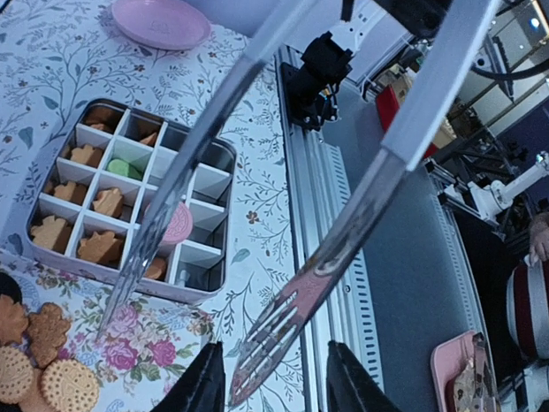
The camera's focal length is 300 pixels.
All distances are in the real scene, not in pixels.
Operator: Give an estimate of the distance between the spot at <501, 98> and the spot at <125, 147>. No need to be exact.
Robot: 195 inches
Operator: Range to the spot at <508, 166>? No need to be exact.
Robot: 102 inches
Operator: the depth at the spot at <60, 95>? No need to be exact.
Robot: 12 inches
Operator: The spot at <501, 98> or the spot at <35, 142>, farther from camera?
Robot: The spot at <501, 98>
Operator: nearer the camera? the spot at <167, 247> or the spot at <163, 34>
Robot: The spot at <167, 247>
